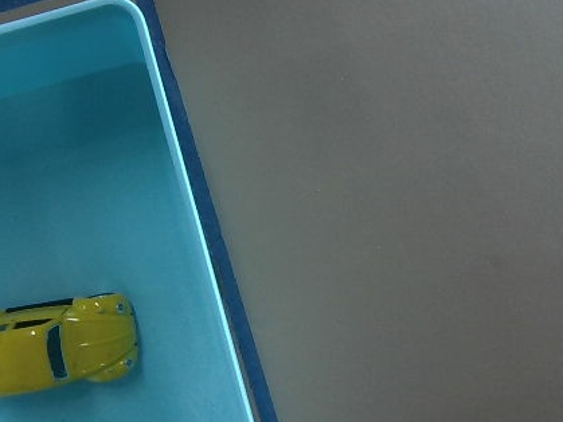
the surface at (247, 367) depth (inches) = 15.2
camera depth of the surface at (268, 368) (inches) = 15.2
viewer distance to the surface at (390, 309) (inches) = 15.3
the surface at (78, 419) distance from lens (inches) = 15.0
